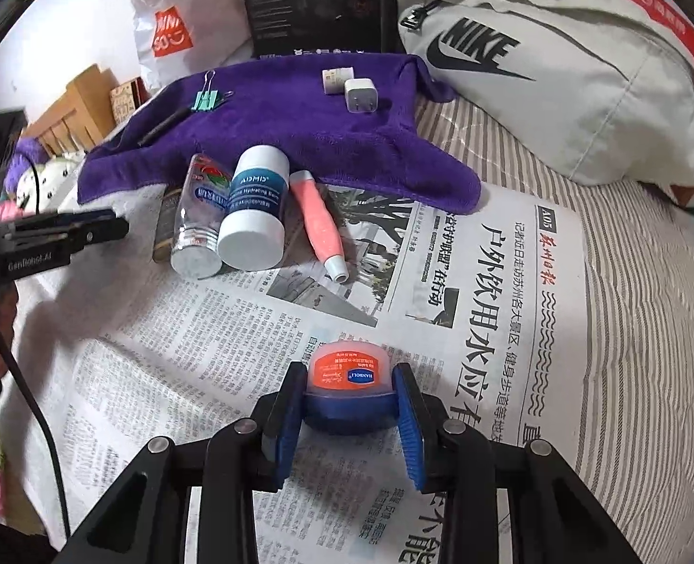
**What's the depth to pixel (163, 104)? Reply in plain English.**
Approximately 286 millimeters.

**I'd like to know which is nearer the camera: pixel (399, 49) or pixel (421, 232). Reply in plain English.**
pixel (421, 232)

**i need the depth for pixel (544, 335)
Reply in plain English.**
That's 125 millimeters.

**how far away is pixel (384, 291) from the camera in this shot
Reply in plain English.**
It's about 148 millimeters away.

